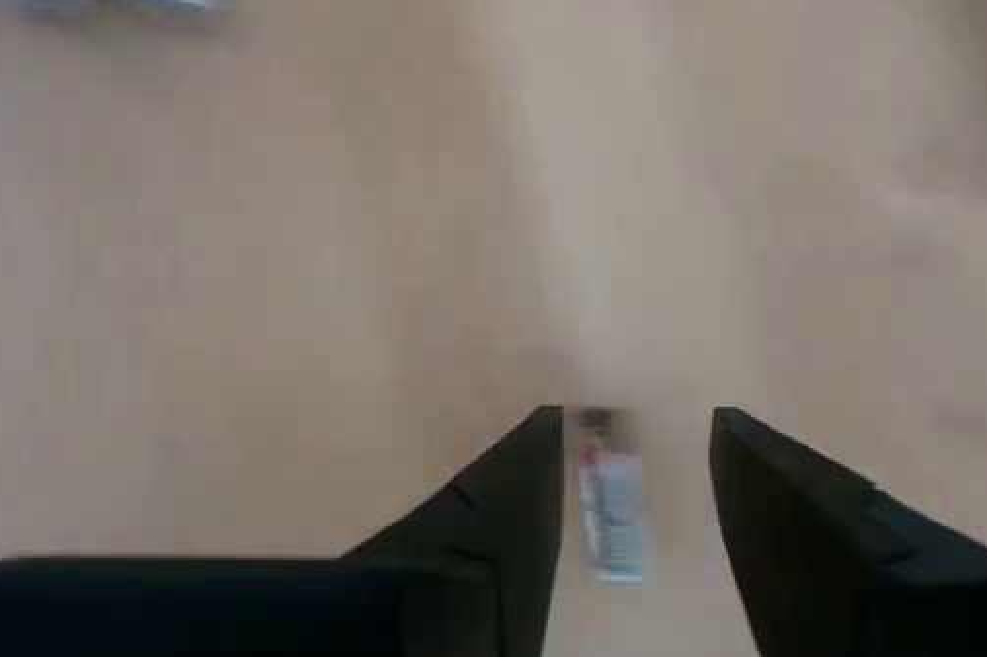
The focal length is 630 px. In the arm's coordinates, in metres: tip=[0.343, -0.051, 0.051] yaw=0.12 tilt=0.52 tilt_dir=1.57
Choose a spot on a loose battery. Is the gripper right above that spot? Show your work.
Loose battery: at (611, 517)
Where the gripper would land: (609, 424)
Error right in the image ≈ 0.000 m
Error up in the image ≈ -0.024 m
Image right, in the arm's axes = (cos(yaw), sin(yaw)) = (cos(0.12), sin(0.12)) = (0.993, 0.120)
Image up, in the arm's axes = (-sin(yaw), cos(yaw)) = (-0.120, 0.993)
Move = error right × image right + error up × image up = 0.000 × (0.993, 0.120) + (-0.024) × (-0.120, 0.993) = (0.003, -0.024) m
New position = tip + move = (0.343, -0.051) + (0.003, -0.024) = (0.346, -0.075) m
Distance to move = √(0.003² + (-0.024)²) = 0.024 m
Lined up (within 0.02 m)? 0.024 ≥ 0.02, so no
